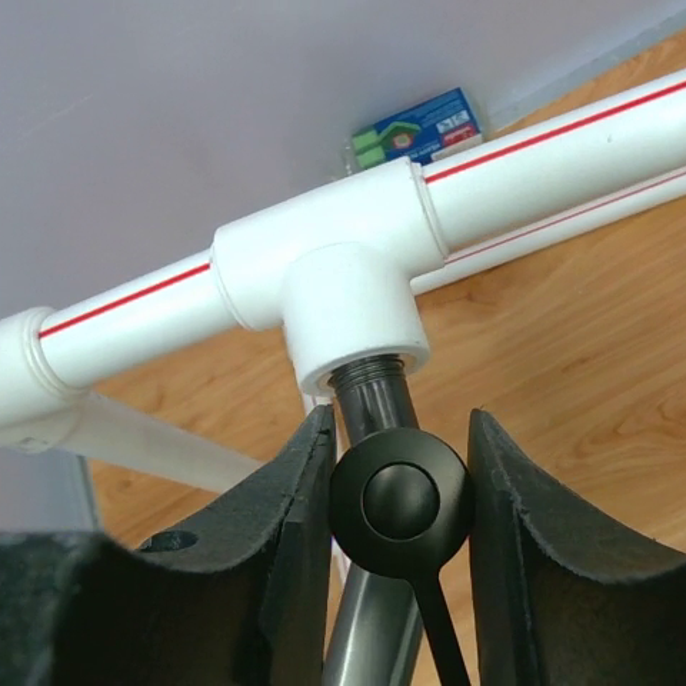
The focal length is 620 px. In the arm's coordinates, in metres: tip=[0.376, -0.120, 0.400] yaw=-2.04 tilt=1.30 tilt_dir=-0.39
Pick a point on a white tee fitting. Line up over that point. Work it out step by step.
White tee fitting: at (293, 279)
Spot straight below the gripper: (417, 432)
Gap right in the image ~ -0.032 m
Gap up in the image ~ 0.041 m
Image right, in the arm's axes = (cos(yaw), sin(yaw)) = (cos(-2.04), sin(-2.04)) = (-0.452, -0.892)
Image up, in the arm's axes = (-sin(yaw), cos(yaw)) = (0.892, -0.452)
Move = gap right * image right + gap up * image up = -0.032 * (-0.452, -0.892) + 0.041 * (0.892, -0.452) = (0.051, 0.010) m
Target = tip + move = (0.376, -0.120) + (0.051, 0.010) = (0.427, -0.110) m
Length of the move = sqrt(0.051**2 + 0.010**2) = 0.052 m
Already lined up (within 0.02 m)? 0.052 >= 0.02, so no
